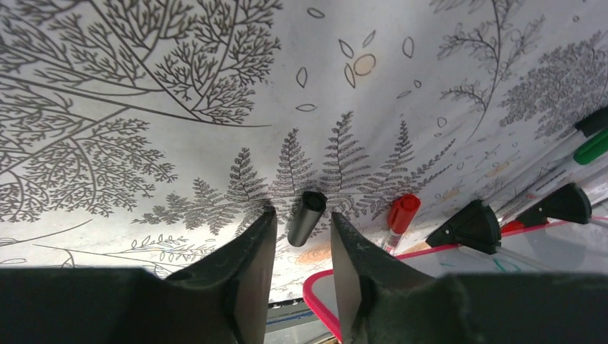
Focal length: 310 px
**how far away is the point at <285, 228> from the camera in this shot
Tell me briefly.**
About 16.9 centimeters.

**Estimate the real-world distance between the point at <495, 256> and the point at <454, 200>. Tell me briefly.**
Looks like 6.6 centimeters.

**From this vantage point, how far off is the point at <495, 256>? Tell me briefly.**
Estimated at 24.5 centimeters.

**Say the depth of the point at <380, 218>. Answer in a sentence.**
It's 20.5 centimeters away.

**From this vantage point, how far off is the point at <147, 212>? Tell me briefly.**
Close to 11.4 centimeters.

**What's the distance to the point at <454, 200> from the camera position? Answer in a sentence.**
The depth is 22.7 centimeters.

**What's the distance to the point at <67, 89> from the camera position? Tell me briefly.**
6.7 centimeters from the camera.

